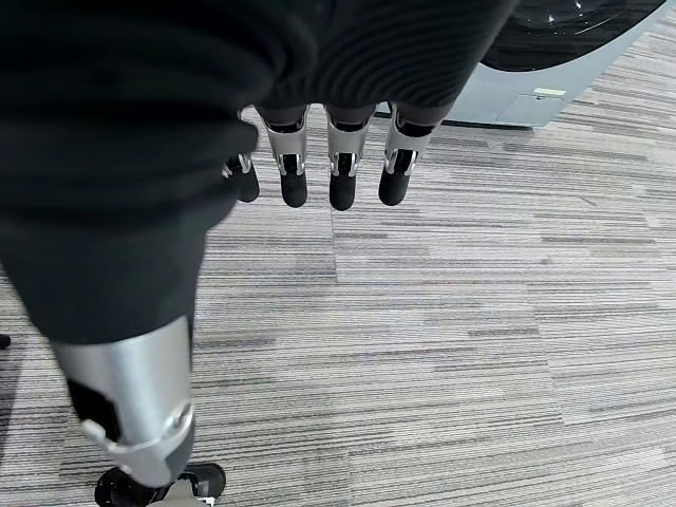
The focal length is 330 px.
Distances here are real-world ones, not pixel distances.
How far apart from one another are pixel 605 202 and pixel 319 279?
2.866ft

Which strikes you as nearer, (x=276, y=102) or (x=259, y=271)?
(x=276, y=102)

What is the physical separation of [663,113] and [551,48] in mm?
855

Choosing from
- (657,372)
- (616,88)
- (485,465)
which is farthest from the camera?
(616,88)

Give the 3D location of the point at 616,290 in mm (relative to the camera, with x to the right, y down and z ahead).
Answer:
(755, 57, 842)

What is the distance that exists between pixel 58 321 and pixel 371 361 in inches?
26.04

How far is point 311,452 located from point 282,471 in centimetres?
5.6

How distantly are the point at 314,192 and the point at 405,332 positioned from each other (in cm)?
37.2

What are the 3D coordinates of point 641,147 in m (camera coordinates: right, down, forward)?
(1.035, -0.389, 1.053)

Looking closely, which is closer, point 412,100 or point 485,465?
point 412,100

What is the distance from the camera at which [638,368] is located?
0.776 metres

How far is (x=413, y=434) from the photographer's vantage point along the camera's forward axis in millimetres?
633

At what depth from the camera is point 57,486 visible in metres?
0.504

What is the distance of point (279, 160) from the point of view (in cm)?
14.8

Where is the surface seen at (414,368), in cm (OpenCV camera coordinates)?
(19.3, 20.2, 67.6)

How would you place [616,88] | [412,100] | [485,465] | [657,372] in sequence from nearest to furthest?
1. [412,100]
2. [485,465]
3. [657,372]
4. [616,88]

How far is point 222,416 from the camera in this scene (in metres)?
0.581

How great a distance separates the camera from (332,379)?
637 mm

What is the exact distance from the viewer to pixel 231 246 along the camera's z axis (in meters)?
0.687

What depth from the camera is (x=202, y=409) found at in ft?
1.899

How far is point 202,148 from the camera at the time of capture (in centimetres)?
4.7

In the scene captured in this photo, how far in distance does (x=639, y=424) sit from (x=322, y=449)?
0.722 meters

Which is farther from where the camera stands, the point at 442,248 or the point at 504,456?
the point at 442,248
